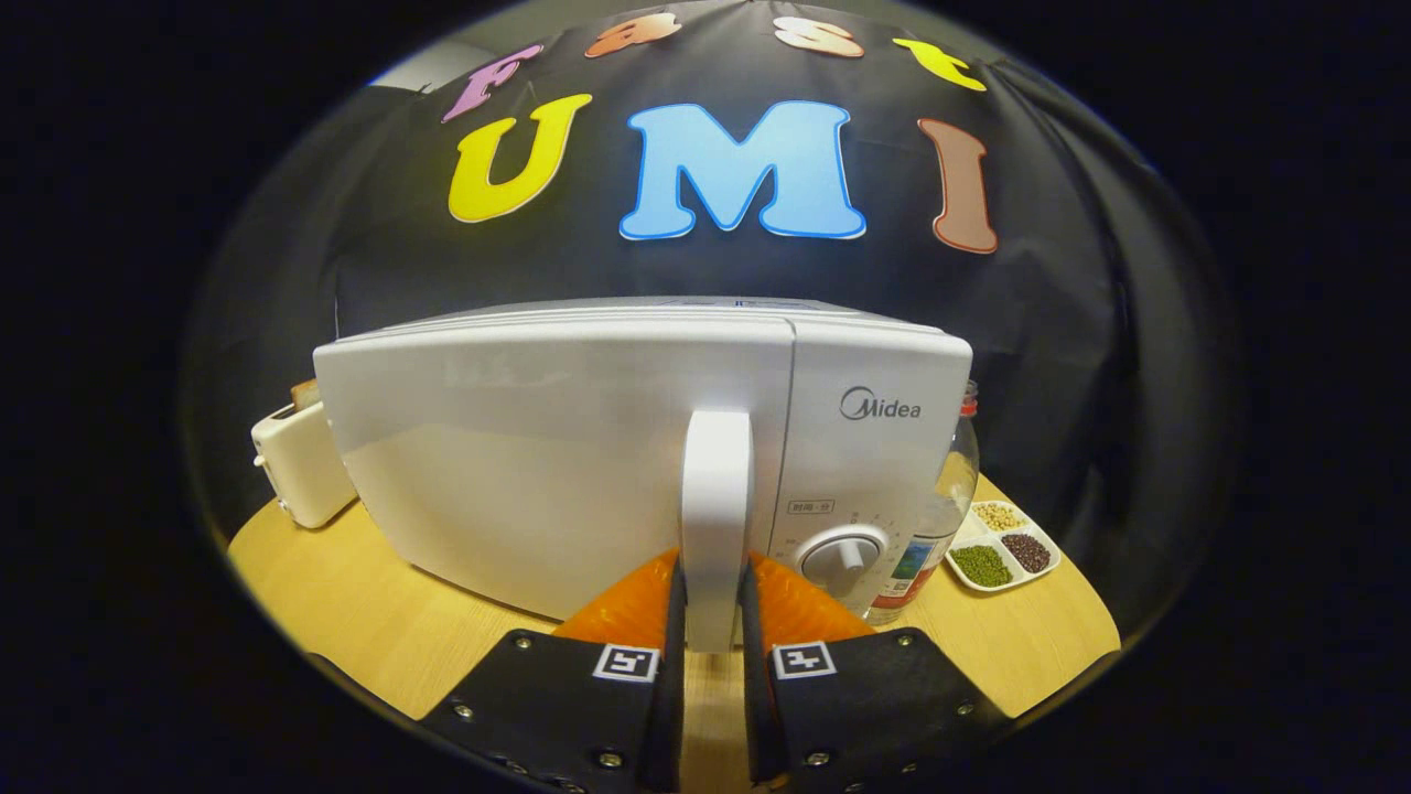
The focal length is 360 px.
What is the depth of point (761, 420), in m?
0.113
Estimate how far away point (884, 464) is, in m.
0.119
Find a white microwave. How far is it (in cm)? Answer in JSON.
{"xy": [529, 464], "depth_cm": 12.6}
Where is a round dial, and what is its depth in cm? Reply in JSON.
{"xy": [844, 556], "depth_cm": 12.8}
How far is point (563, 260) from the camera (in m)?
0.473
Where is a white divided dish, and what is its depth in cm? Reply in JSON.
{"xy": [1002, 549], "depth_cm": 24.4}
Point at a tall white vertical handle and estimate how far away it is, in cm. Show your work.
Pixel: (717, 519)
Edges: (680, 529), (745, 533)
Apparent span = sqrt((745 - 680)^2 + (533 - 529)^2) = 65 px
Real span: about 1.9 cm
Depth = focal length * real span / apparent span = 360 * 1.9 / 65 = 10.5 cm
